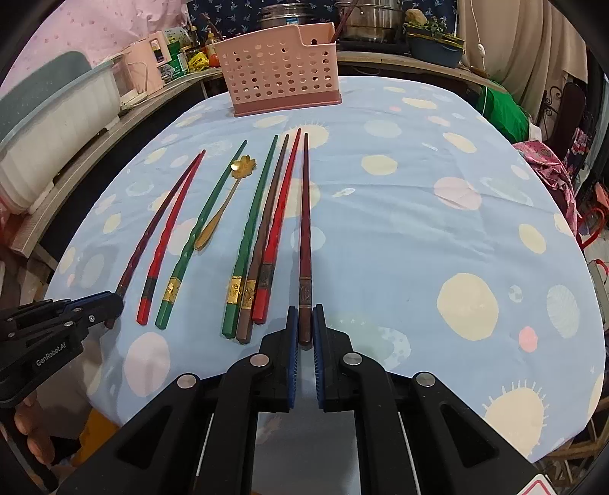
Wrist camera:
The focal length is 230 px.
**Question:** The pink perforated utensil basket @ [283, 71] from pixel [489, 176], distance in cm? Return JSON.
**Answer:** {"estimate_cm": 31}

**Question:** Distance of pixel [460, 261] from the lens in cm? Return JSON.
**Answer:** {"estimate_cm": 14}

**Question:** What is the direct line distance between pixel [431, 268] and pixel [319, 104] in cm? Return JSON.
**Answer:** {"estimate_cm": 31}

